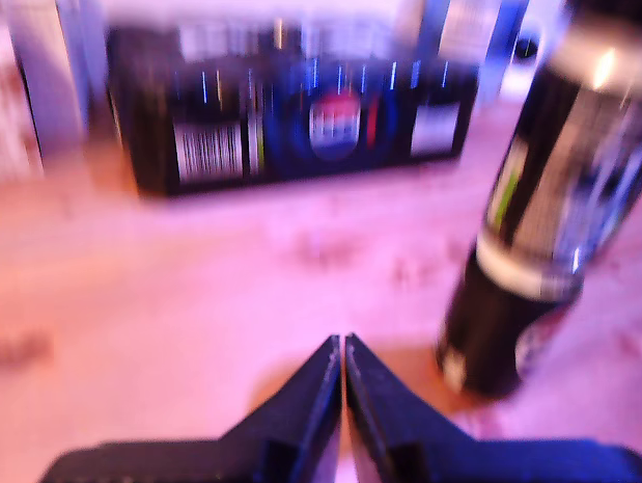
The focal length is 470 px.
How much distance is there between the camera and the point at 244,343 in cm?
33.3

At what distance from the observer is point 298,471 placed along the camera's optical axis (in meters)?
0.073

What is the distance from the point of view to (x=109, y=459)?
5.6 cm

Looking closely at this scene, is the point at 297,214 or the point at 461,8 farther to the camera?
the point at 461,8

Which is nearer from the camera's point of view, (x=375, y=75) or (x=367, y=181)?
(x=375, y=75)

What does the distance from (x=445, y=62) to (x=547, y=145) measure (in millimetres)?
370

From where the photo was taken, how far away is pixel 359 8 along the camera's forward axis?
0.717m

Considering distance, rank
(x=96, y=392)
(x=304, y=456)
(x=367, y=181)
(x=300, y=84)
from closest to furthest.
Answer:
1. (x=304, y=456)
2. (x=96, y=392)
3. (x=300, y=84)
4. (x=367, y=181)

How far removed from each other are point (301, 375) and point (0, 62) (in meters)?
0.453

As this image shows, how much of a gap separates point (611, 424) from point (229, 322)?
270 millimetres

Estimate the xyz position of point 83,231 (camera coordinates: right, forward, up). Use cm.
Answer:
(-20.7, 41.4, 0.9)

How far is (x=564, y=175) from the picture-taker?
8.38 inches

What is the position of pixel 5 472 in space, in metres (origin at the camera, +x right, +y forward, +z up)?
(-0.166, 0.246, -0.121)

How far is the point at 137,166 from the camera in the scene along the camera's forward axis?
43.7cm

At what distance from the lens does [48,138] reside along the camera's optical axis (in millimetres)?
540

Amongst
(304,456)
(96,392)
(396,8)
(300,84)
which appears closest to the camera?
(304,456)

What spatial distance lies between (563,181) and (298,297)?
219 millimetres

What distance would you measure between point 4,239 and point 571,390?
1.500 ft

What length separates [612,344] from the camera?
0.370m

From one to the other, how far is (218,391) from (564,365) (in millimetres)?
251

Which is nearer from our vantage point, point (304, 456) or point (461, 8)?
point (304, 456)

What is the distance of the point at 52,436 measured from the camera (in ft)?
0.869

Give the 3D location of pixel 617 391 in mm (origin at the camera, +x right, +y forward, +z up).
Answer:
(212, 332, -107)
